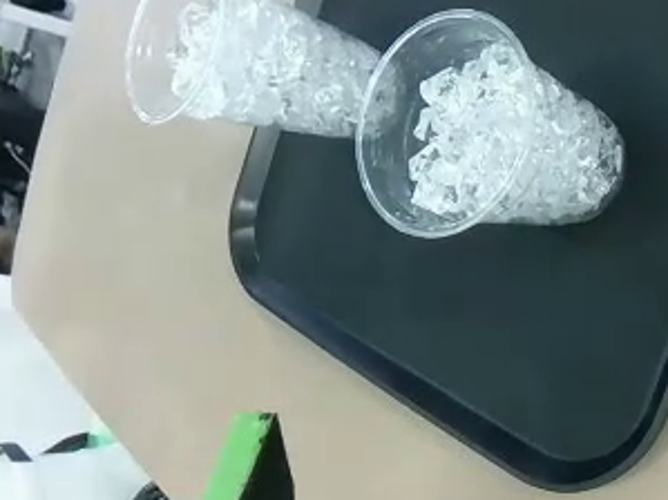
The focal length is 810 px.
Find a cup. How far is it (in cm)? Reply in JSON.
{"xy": [470, 139], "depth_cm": 31.4}
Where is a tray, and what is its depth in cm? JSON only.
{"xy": [539, 344], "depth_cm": 41.0}
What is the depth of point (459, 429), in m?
0.43
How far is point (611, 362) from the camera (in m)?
0.38
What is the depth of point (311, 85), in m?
0.39
